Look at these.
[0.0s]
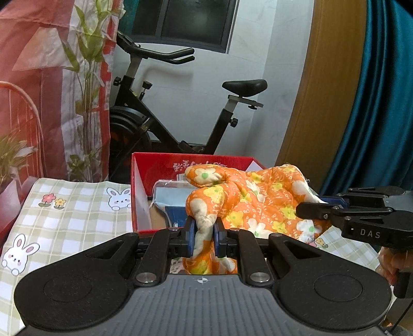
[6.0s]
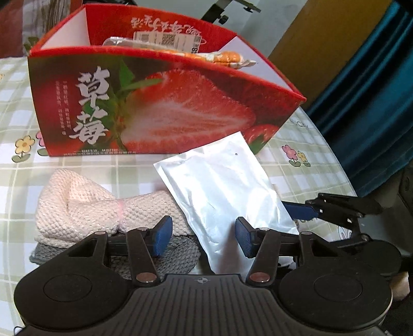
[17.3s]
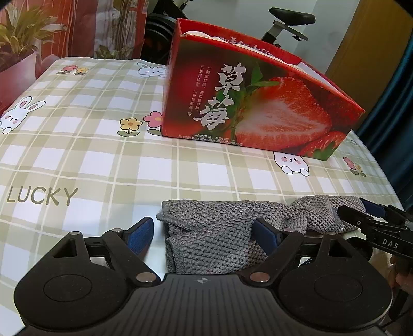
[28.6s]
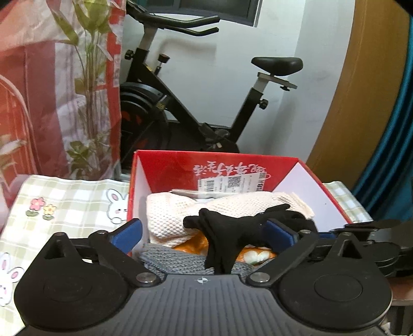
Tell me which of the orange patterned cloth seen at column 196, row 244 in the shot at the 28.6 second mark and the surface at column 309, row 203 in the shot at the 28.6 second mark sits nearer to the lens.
orange patterned cloth seen at column 196, row 244 in the shot at the 28.6 second mark
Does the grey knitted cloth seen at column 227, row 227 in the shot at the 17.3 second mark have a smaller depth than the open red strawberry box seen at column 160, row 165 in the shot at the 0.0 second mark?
yes
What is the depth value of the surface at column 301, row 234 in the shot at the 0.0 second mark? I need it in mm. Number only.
185
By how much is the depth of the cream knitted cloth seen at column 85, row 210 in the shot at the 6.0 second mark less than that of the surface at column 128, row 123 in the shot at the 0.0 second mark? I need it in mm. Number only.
875
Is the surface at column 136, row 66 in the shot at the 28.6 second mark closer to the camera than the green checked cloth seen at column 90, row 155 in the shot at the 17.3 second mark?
no
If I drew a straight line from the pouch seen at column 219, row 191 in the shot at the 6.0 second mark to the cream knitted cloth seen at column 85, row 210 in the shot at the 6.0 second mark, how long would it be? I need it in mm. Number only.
115
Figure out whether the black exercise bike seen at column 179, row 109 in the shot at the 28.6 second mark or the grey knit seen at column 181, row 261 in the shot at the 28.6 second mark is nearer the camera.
grey knit
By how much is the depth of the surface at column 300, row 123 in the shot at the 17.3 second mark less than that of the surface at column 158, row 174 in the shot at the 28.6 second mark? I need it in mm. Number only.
65
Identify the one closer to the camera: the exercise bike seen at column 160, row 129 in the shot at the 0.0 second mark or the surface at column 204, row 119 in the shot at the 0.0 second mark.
exercise bike seen at column 160, row 129 in the shot at the 0.0 second mark
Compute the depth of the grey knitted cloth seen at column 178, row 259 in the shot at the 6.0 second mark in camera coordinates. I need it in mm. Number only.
147
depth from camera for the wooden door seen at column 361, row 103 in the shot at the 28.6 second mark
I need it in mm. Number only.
502
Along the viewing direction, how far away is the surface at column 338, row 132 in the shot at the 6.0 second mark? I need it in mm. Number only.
718
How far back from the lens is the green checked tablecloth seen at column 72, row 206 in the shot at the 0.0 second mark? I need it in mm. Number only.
380
